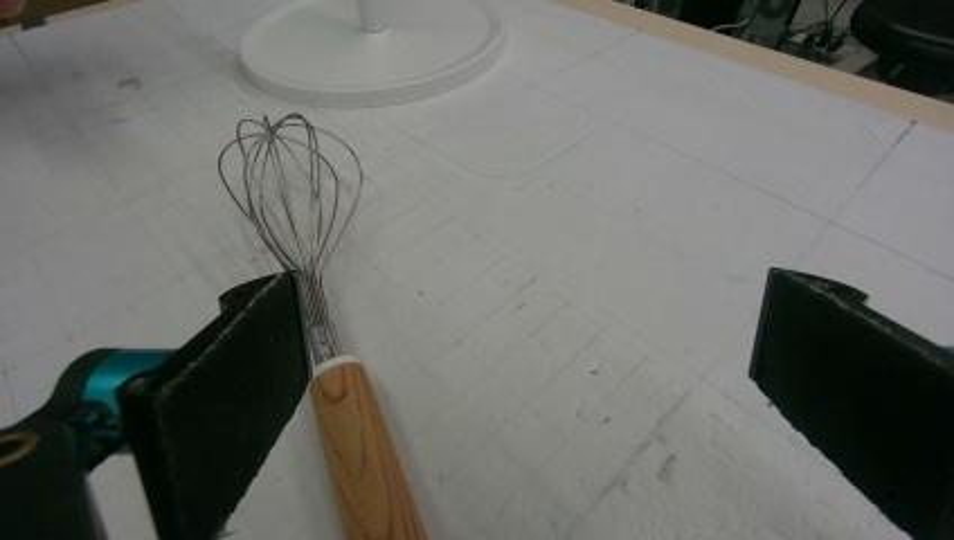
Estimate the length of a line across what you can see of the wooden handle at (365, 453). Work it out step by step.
Physical size ~ 2.0 cm
Edge pixels: (329, 467), (392, 444)
Apparent size = sqrt((392 - 329)**2 + (467 - 444)**2) = 67 px
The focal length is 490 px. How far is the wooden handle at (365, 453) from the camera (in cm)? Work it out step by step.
Depth = focal length * physical size / apparent size = 490 * 2.0 / 67 = 14.6 cm
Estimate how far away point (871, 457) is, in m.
0.07
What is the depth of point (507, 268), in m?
0.22
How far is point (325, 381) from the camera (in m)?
0.17
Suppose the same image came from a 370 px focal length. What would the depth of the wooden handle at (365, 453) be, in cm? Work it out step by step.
Depth = focal length * physical size / apparent size = 370 * 2.0 / 67 = 11.0 cm
